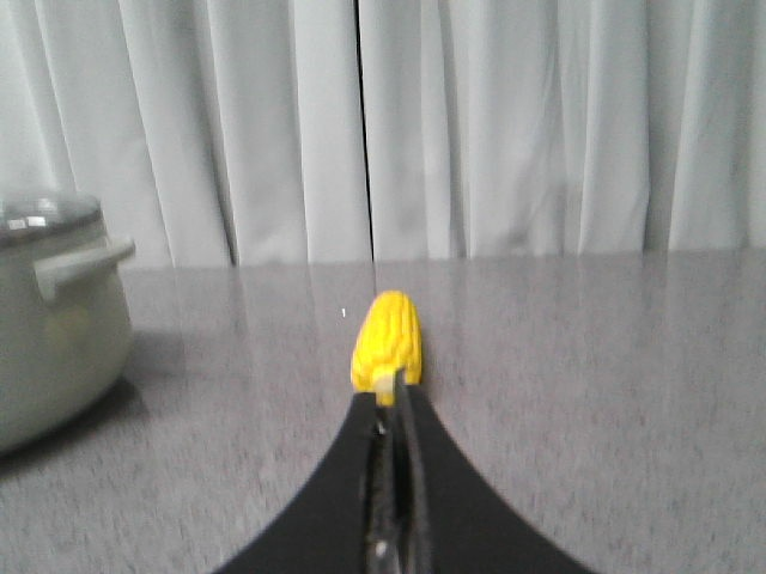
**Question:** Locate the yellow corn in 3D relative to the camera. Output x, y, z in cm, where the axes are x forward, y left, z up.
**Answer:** (40.3, -0.5, -5.2)

